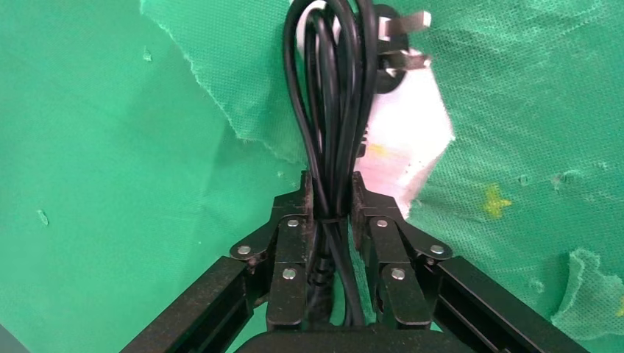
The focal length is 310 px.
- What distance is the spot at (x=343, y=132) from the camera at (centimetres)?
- Approximately 14.3 centimetres.
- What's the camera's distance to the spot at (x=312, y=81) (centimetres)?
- Approximately 14.5 centimetres.
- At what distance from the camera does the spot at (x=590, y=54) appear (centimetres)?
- Approximately 12.9 centimetres.
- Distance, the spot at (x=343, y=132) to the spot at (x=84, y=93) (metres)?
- Approximately 0.167 metres.
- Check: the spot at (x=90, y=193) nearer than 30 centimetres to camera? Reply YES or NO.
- YES.
